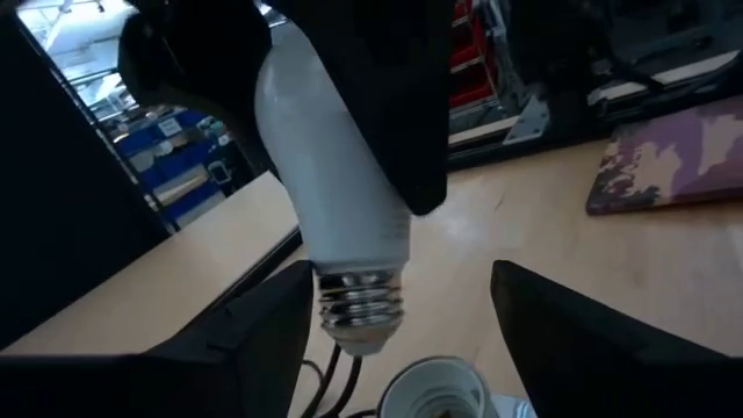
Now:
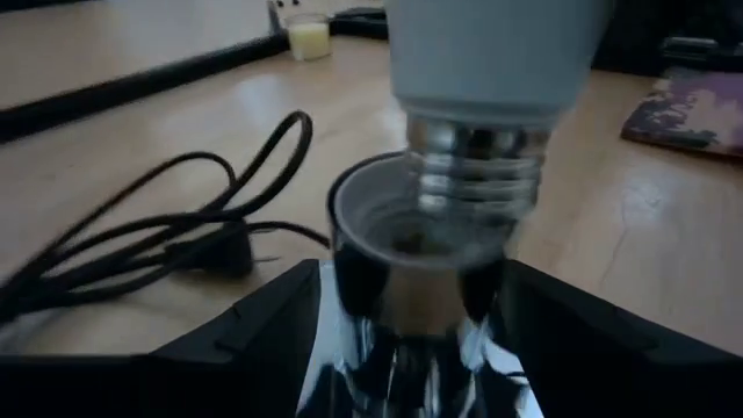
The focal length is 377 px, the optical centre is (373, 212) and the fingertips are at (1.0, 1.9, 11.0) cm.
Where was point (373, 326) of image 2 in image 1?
out of view
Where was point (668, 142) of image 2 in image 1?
[625, 208]
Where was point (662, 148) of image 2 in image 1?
[625, 212]
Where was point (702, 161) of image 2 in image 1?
[661, 213]
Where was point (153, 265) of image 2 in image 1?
out of view
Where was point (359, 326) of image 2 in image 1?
out of view
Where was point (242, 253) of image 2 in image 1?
out of view
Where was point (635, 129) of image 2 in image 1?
[594, 205]
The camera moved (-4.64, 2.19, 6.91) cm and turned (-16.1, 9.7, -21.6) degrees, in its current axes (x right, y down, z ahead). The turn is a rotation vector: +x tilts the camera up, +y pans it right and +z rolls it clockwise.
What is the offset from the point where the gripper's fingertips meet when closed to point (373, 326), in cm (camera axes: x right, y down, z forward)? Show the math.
Same point in image 1: out of view, so can't triangulate
Estimated depth ≈ 9.0 cm
Right of the camera = (x - centre x) × depth / focal length = (373 - 373) × 9.0 / 377 = 0.0 cm
Down from the camera = (y - centre y) × depth / focal length = (326 - 212) × 9.0 / 377 = 2.7 cm
Offset = (right, down, depth) - fingertips = (0.0, 2.7, 9.0) - (1.0, 1.9, 11.0) = (-1.0, 0.8, -2.0) cm
Between the fingers? yes
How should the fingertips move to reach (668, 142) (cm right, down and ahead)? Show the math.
Same point in image 1: (625, 208)
Lens distortion: small
With the camera's turn undone = (625, 208) rotated by (16.1, -9.7, 21.6) degrees = (548, 183)
Disparity in x = 548 - 668 = -120 px
Pixels from centre = 548 - 373 = 175 px
Depth = (focal length × move right - pixels from centre × move ahead) / disparity = (377 × (-4.64) - 175 × 6.91) / (-120) = (-1749.28 - 1209.25) / (-120) = -2958.53 / (-120) = 24.7 cm
Right of the camera ≈ 19.6 cm
Down from the camera ≈ -4.7 cm
Offset = (right, down, depth) - fingertips = (19.6, -4.7, 24.7) - (1.0, 1.9, 11.0) = (18.6, -6.6, 13.7) cm
Between the fingers? no
